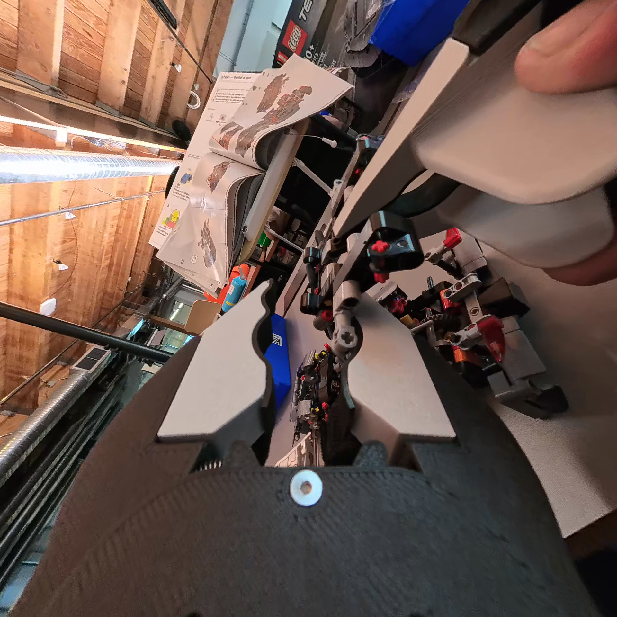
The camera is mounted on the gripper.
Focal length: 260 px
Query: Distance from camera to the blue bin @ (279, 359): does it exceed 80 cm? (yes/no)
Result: no
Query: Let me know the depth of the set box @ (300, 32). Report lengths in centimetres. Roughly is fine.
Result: Its depth is about 51 cm.
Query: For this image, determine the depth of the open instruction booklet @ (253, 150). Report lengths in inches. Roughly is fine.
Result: Its depth is about 17 in.
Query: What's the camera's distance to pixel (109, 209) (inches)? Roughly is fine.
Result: I'd estimate 170 in.
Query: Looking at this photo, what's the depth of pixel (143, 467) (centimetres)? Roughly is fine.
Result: 6 cm, roughly.
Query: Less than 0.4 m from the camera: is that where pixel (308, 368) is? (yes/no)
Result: yes
